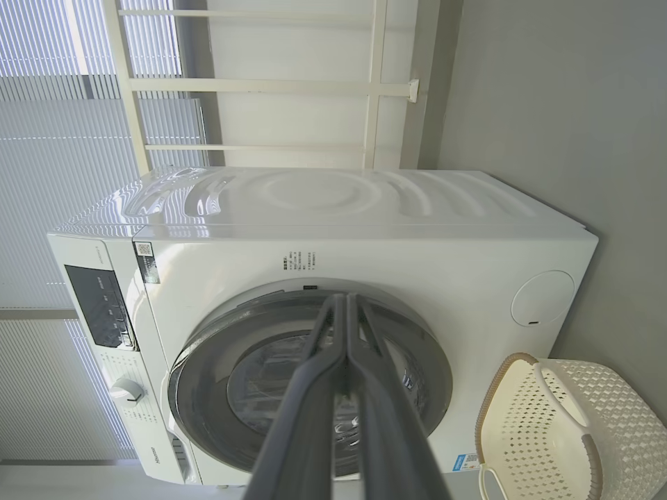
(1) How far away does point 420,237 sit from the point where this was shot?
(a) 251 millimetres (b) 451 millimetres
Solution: b
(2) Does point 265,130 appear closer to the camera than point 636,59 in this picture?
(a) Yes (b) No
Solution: b
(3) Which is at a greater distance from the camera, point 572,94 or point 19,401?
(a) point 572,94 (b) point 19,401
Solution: b
